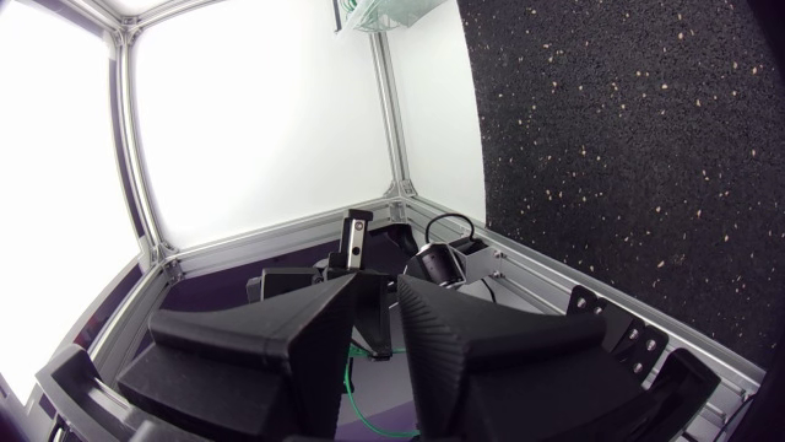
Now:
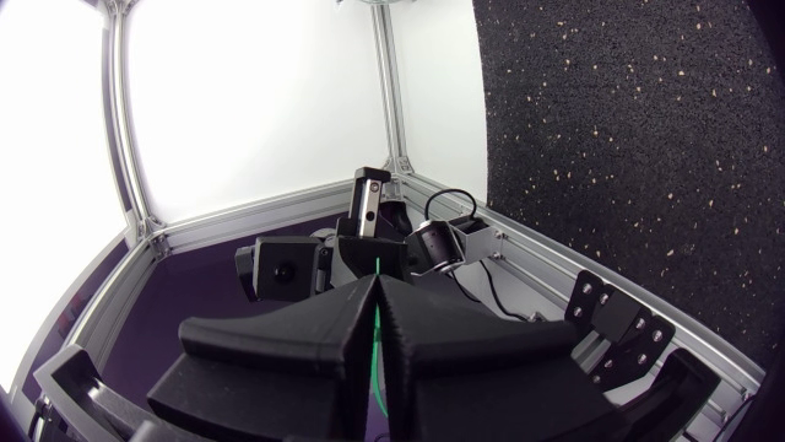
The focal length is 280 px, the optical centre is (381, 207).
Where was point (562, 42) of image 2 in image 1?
[548, 65]
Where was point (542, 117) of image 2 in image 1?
[533, 139]
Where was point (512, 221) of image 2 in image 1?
[510, 241]
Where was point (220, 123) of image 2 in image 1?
[228, 152]
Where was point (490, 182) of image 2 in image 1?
[487, 203]
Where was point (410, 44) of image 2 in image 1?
[407, 70]
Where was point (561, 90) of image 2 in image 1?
[549, 112]
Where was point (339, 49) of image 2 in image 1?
[339, 77]
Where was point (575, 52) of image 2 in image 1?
[561, 74]
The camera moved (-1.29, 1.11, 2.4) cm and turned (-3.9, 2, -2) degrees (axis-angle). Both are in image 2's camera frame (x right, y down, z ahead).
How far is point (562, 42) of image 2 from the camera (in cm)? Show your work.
Same point in image 1: (548, 65)
Lens distortion: too large to triangulate
Estimated depth ≈ 23.9 cm
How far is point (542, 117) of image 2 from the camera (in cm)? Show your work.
Same point in image 1: (533, 139)
Lens distortion: too large to triangulate
Estimated depth ≈ 31.2 cm
